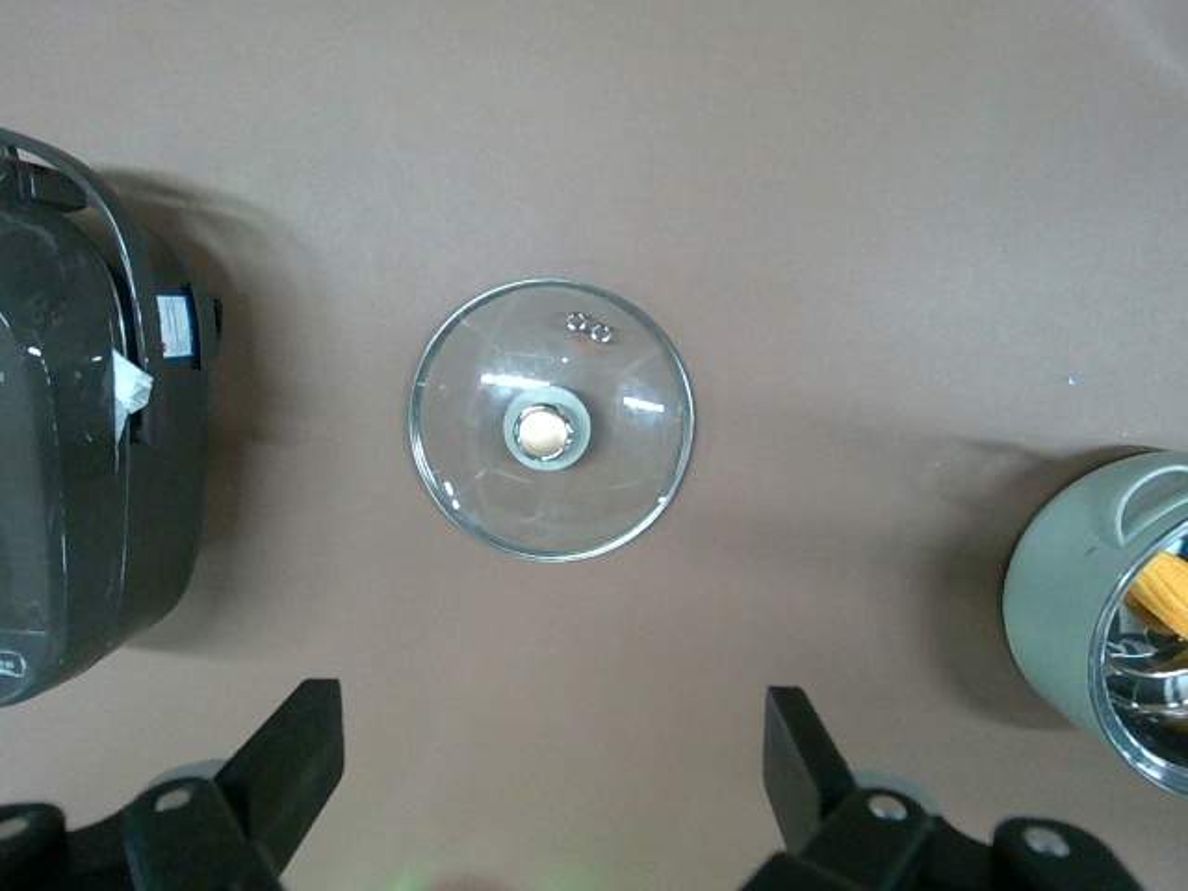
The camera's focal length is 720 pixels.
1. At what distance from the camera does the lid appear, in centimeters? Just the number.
56.2
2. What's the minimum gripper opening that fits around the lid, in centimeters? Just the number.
24.1
